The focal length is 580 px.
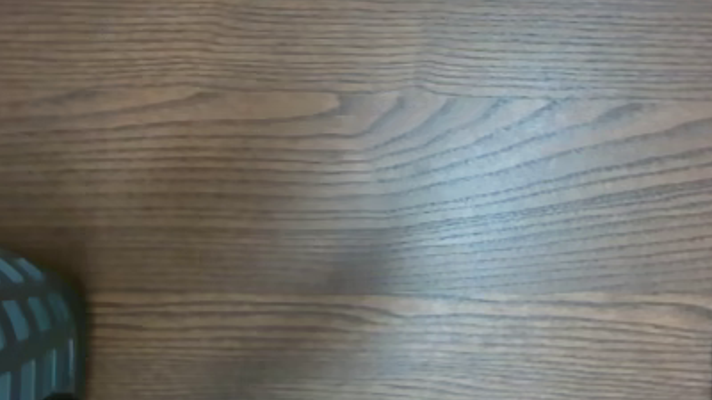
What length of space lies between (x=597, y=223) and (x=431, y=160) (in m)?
0.109

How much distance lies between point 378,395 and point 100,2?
292 mm

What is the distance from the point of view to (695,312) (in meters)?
0.351

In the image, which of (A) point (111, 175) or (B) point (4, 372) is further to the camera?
(A) point (111, 175)

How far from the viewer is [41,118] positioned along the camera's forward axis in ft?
1.164

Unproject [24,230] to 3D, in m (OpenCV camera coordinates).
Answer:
(-0.201, 0.019, 0.353)

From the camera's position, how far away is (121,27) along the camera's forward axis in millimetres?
356

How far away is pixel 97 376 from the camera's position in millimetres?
352

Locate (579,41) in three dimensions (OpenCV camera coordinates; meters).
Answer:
(0.137, -0.097, 0.355)

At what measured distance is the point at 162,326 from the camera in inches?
13.86

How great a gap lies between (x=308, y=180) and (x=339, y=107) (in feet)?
0.157

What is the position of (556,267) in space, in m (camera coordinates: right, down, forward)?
(0.123, 0.042, 0.352)

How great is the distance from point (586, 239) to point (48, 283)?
306 mm

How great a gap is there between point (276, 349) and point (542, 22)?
25.8 cm

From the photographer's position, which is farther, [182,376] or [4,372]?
[182,376]

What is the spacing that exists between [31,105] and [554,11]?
1.060ft

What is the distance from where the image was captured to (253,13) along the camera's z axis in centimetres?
35.6

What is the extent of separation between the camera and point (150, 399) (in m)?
0.351

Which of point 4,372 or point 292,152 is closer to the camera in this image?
point 4,372

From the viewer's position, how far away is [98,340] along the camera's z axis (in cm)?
35.2

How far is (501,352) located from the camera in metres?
0.351
